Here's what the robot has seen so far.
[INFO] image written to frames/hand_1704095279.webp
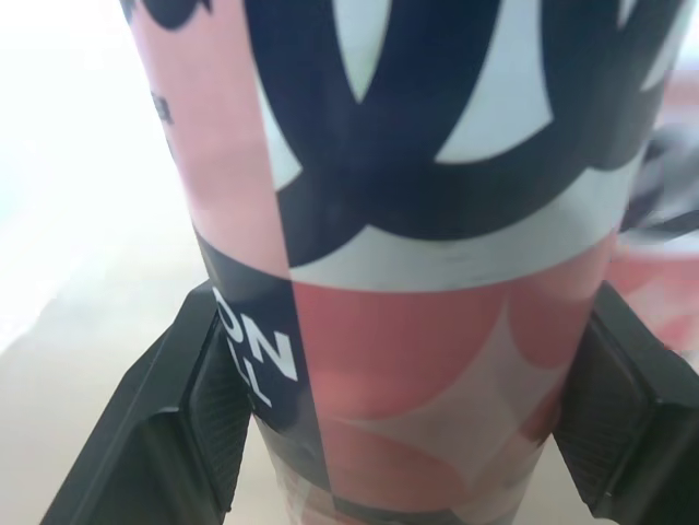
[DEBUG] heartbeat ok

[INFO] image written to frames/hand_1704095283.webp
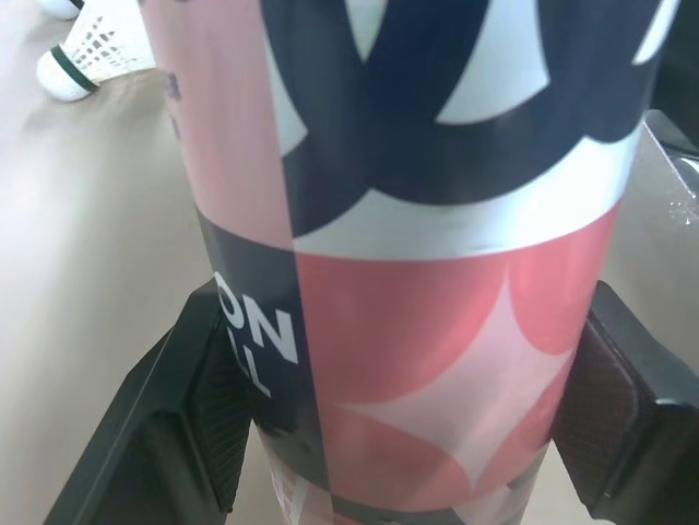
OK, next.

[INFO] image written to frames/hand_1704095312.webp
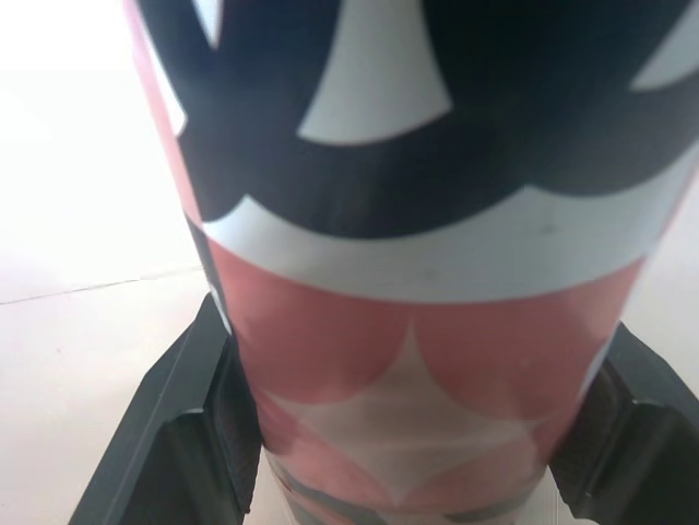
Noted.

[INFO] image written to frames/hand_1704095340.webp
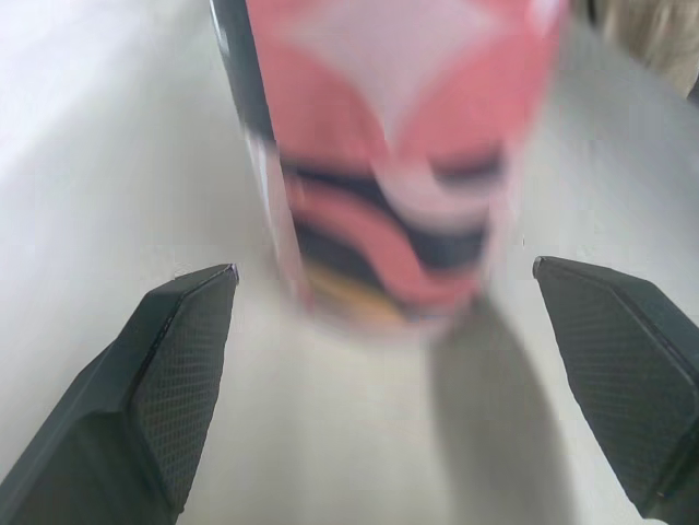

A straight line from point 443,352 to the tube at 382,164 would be 0.064 m long.
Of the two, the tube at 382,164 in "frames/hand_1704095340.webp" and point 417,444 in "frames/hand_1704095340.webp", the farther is point 417,444 in "frames/hand_1704095340.webp".
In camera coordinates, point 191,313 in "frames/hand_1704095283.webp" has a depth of 0.067 m.
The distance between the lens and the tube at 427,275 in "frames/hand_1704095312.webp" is 0.047 m.
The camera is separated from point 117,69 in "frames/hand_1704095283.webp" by 0.236 m.
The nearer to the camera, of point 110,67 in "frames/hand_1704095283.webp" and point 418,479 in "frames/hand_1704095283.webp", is point 418,479 in "frames/hand_1704095283.webp".
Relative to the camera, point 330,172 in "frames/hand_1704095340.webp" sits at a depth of 0.078 m.
